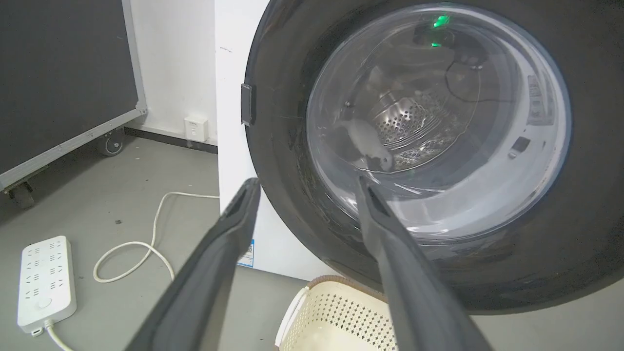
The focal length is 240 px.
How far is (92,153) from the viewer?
1.015m

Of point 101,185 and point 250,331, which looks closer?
point 250,331

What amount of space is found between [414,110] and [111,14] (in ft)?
3.424

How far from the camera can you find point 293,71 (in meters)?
0.345

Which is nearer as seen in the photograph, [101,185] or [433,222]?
[433,222]

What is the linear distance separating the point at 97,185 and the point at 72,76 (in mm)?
380

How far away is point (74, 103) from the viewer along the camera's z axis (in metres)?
0.741

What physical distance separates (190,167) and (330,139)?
801mm

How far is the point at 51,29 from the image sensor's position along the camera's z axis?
61.2 centimetres

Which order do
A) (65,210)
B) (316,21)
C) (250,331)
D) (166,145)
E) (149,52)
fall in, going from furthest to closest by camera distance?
(166,145)
(149,52)
(65,210)
(250,331)
(316,21)

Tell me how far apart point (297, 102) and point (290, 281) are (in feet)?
1.578

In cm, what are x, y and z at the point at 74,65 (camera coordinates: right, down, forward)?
(-74.2, -33.4, 70.9)

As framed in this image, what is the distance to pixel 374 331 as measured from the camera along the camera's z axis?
50.7cm

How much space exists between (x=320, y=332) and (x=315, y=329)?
0.013 metres

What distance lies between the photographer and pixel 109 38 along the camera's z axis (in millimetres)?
803

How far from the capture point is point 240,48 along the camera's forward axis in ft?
1.134

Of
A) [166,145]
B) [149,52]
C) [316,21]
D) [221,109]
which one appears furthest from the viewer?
[166,145]

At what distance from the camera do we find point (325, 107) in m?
0.399

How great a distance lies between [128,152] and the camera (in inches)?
41.45

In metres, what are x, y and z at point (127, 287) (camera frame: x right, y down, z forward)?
(-0.443, 0.285, 0.563)

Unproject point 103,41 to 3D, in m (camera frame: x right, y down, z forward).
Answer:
(-0.713, -0.446, 0.782)

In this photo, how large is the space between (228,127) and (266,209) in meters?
0.189

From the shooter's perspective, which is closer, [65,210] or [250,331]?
[250,331]
